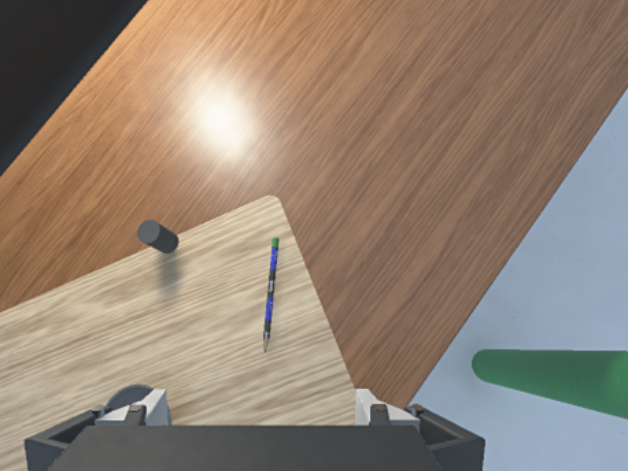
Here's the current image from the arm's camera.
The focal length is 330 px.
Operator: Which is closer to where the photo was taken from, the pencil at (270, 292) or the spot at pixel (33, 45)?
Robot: The pencil at (270, 292) is in front.
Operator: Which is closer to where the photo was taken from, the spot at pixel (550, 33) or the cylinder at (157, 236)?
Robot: The cylinder at (157, 236) is in front.
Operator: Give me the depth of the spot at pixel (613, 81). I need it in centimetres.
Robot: Somewhere near 45.6 centimetres.
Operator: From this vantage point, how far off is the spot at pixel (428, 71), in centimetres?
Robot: Looks like 49.2 centimetres.
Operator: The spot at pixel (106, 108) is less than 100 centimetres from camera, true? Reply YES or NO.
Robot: YES
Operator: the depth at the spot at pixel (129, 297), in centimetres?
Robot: That's 43.2 centimetres.
